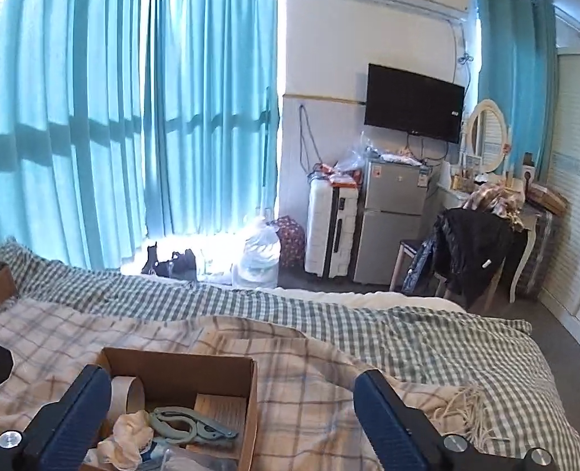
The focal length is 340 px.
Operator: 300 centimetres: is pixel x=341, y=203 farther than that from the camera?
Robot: Nope
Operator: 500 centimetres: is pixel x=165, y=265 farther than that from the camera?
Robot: Nope
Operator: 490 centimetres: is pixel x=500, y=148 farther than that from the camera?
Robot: Nope
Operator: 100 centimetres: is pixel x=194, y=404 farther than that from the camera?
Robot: Nope
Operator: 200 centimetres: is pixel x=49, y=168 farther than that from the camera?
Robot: Nope
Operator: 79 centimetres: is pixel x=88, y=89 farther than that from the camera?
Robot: Yep
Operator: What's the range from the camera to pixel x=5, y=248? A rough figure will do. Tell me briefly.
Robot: Estimated at 75 centimetres.
